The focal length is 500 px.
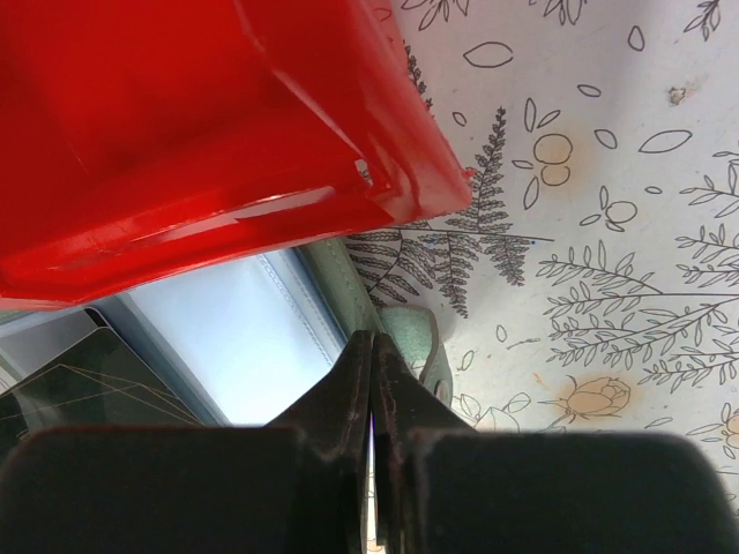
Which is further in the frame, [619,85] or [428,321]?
[428,321]

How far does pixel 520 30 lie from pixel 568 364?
0.096 metres

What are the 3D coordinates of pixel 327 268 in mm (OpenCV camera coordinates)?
(-12, -2, 141)

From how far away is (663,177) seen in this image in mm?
118

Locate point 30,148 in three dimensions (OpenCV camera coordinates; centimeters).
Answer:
(-9.0, -3.4, 13.2)

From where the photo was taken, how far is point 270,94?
124 millimetres

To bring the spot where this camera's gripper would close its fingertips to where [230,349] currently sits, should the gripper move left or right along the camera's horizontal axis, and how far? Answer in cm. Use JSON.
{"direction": "left", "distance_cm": 4.6}

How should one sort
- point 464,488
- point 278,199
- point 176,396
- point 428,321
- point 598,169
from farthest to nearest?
point 176,396
point 428,321
point 598,169
point 278,199
point 464,488

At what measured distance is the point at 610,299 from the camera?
0.451ft

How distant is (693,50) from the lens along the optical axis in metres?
0.103

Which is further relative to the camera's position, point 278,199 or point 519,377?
point 519,377

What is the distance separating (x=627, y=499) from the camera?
0.100ft

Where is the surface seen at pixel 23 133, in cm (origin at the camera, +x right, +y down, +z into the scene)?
(-9.1, -3.8, 13.2)

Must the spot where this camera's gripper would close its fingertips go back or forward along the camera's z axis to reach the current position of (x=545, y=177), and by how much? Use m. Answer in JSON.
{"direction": "back", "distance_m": 0.026}

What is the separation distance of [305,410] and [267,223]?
41mm

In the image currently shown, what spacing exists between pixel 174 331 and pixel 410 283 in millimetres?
79

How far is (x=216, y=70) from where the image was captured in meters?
0.124

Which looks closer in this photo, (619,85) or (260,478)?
(260,478)

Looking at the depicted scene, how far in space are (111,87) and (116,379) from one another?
0.313 ft

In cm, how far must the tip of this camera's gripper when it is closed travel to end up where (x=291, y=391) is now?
3.7

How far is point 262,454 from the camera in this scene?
0.108ft

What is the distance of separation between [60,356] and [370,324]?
106 mm

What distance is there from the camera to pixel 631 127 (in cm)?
11.3

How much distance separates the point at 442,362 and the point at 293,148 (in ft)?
0.294

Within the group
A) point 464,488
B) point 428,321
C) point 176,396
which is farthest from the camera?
point 176,396

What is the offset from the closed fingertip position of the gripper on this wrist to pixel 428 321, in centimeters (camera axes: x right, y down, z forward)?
(1.7, -0.7, 0.3)

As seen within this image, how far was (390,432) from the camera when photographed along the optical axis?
7.7 cm
